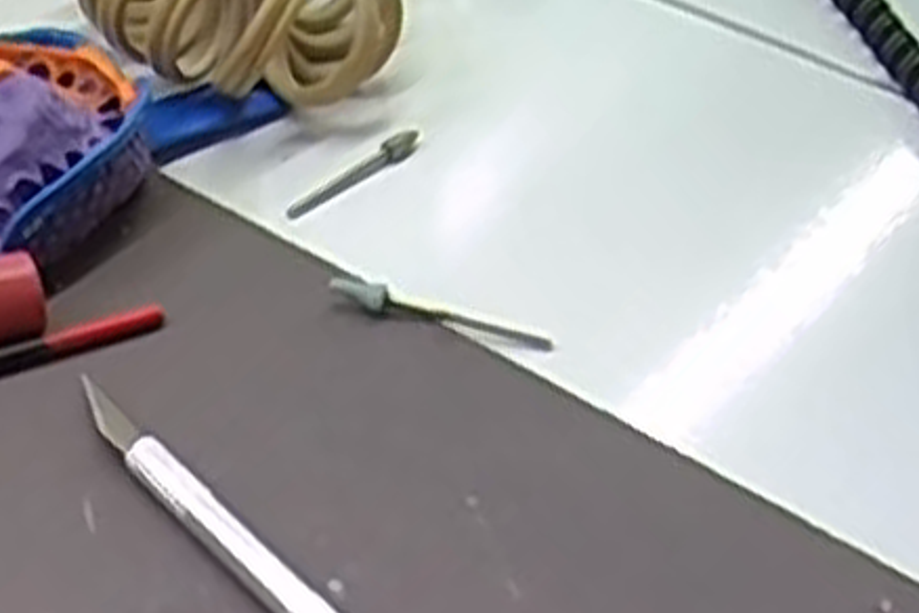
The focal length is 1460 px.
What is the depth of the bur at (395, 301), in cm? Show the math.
Opposite edges: (329, 289), (546, 334)
True size: about 4.8 cm
Apparent size = sqrt((546 - 329)^2 + (334 - 289)^2) = 222 px
Distance = focal length * true size / apparent size = 1460 * 4.8 / 222 = 31.6 cm
